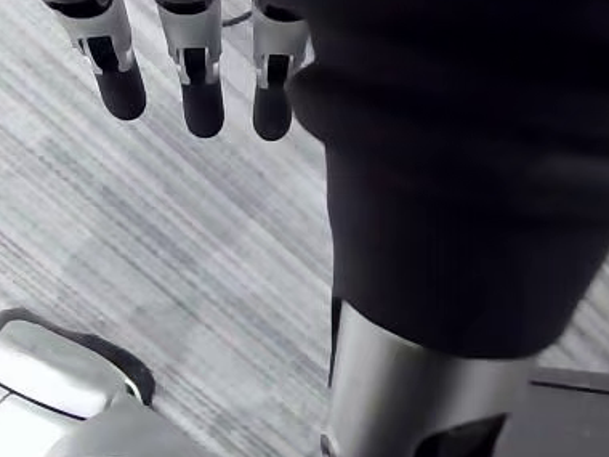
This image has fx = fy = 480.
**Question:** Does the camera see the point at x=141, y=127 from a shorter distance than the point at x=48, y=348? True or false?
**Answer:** False

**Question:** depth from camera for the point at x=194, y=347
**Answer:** 598 millimetres

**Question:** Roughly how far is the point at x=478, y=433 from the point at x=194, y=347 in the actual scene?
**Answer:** 561 millimetres

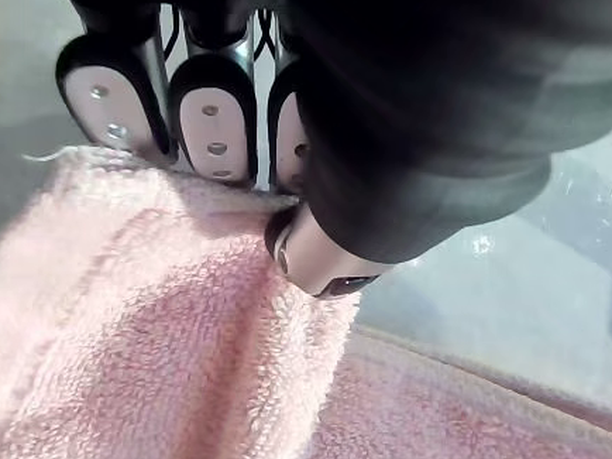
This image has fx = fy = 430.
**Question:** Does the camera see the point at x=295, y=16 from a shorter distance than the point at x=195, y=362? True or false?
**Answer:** True

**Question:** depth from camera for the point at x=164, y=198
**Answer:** 99 millimetres

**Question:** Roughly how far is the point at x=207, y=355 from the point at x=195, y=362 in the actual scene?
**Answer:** 3 millimetres

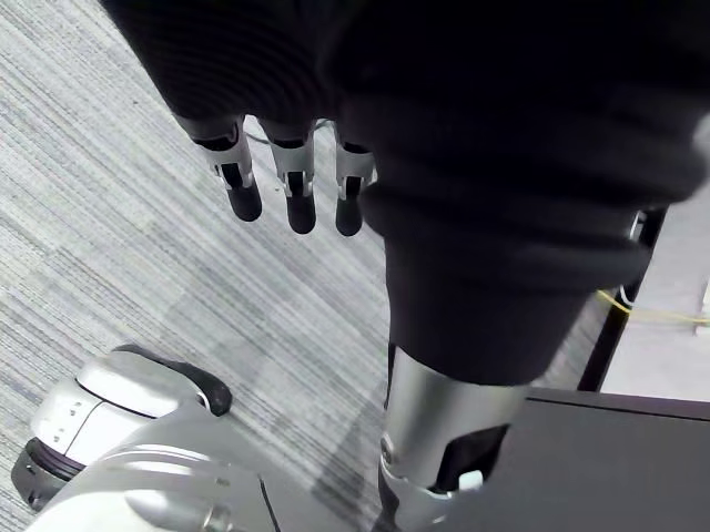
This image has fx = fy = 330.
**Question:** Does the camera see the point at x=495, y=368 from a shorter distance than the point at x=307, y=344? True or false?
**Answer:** True

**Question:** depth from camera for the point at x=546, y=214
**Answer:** 45 millimetres

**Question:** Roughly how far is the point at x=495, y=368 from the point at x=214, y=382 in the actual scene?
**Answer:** 551 millimetres

